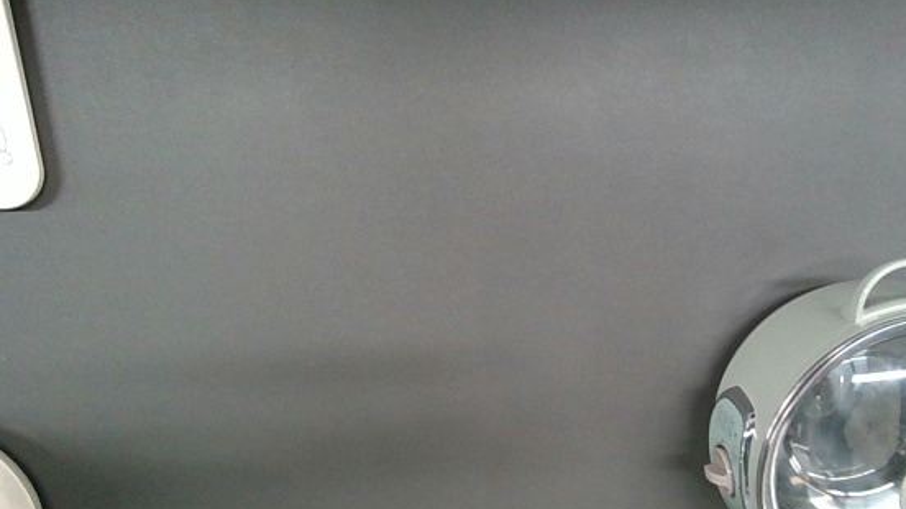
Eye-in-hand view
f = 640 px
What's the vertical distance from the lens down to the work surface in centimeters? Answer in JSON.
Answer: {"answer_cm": 54.6}
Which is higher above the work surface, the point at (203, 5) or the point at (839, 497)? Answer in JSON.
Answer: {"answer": "point at (839, 497)"}
